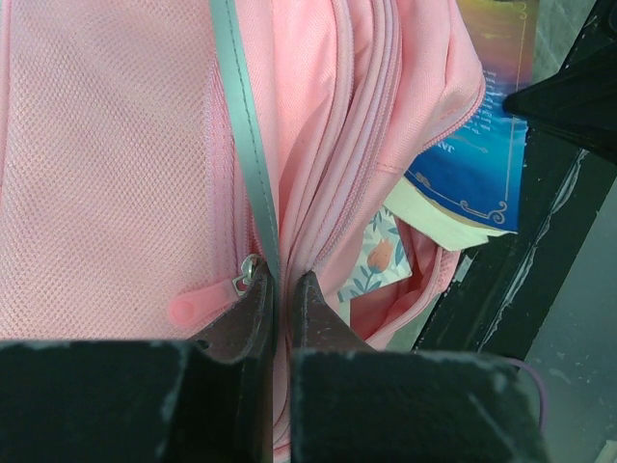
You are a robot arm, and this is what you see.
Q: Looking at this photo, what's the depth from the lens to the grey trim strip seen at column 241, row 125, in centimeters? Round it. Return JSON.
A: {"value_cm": 14}
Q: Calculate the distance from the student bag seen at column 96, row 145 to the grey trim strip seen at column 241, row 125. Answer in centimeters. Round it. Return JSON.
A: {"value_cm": 6}
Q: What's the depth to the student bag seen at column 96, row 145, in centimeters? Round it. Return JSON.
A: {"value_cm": 15}
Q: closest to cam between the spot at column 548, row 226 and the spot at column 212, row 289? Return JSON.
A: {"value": "spot at column 212, row 289"}
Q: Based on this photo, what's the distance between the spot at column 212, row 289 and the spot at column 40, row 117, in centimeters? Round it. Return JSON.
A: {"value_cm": 10}
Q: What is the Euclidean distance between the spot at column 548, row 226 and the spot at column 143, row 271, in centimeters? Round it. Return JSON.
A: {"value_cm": 40}
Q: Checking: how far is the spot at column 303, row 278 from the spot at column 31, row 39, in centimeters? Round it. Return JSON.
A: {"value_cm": 14}
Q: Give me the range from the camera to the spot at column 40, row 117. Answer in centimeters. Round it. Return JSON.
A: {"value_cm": 15}
